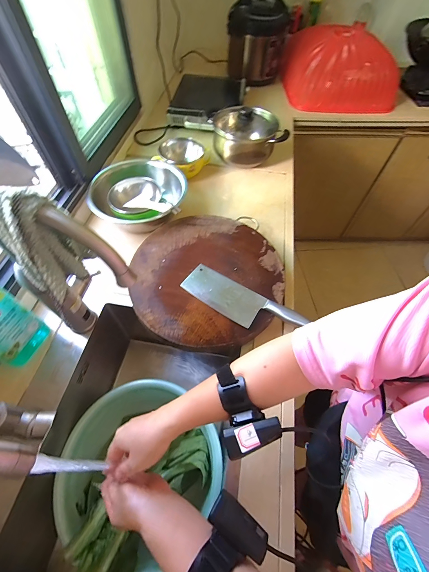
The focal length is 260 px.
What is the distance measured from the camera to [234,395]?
1.023 feet

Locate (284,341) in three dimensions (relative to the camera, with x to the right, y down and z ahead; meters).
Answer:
(0.089, 0.070, 0.327)

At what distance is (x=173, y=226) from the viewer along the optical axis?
686 millimetres

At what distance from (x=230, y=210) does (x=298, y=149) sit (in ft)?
2.437

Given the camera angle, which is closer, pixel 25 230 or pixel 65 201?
pixel 25 230

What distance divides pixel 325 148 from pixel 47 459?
145.7 centimetres

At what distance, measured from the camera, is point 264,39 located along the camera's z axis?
1.053 m

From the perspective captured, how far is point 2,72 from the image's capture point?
51.0 cm

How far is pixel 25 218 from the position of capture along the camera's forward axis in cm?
26.8

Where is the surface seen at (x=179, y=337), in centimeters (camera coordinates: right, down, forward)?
(-7.1, 10.4, 52.6)

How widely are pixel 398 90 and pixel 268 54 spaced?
23.21 inches

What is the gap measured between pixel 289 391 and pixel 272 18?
1366mm

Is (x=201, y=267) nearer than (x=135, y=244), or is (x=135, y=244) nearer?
(x=201, y=267)

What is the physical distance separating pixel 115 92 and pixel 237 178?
52.6 centimetres

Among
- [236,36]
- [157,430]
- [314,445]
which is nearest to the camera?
[157,430]

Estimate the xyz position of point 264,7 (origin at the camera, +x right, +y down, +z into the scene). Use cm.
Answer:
(19.5, -107.9, 100.1)

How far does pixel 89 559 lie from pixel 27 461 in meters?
0.331

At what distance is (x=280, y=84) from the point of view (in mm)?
1197

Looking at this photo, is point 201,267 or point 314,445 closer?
point 314,445

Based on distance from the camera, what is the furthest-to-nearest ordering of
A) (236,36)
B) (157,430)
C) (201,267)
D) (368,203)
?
(368,203), (236,36), (201,267), (157,430)

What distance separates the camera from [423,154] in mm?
1222

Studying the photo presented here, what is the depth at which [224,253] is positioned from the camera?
64.5 centimetres

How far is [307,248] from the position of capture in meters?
1.713
